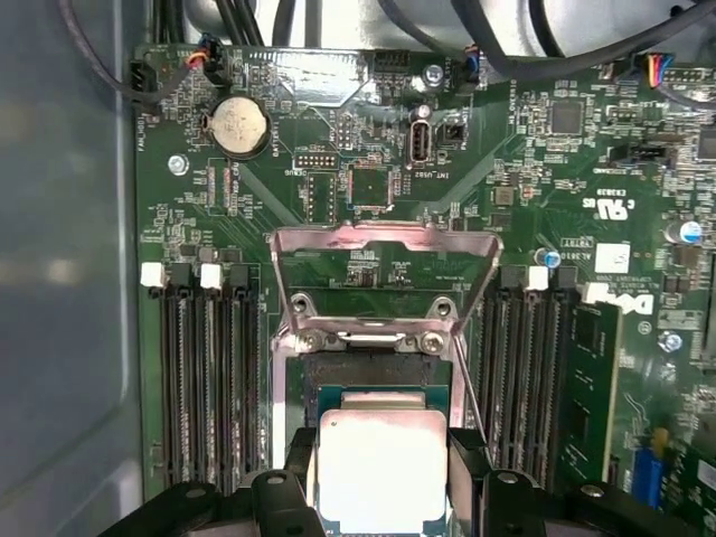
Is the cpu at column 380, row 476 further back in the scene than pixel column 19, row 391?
Yes.
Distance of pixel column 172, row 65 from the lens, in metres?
0.163 metres.
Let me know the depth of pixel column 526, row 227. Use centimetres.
17.2 centimetres.
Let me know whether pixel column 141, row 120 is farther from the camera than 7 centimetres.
Yes.
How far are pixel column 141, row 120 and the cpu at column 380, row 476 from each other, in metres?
0.154 metres.
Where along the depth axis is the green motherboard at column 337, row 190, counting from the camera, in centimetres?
17.0 centimetres.
